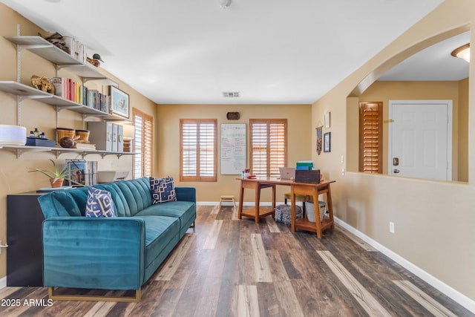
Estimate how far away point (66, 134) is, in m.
2.445
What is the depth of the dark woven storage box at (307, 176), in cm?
343.0
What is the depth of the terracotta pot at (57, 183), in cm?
221.1
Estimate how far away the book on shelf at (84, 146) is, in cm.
259.9
